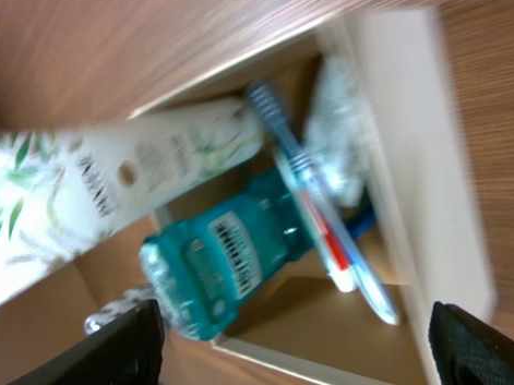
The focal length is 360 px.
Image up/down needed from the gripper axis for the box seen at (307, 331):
Down
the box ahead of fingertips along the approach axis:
0.119 metres
